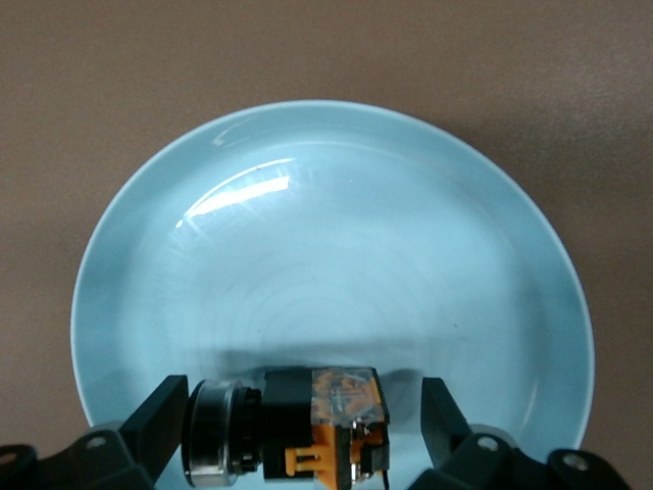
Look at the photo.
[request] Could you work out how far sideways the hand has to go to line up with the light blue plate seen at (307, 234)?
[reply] 0.002 m to the right
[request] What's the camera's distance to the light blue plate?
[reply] 0.145 m
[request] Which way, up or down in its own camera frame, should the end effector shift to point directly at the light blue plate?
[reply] up
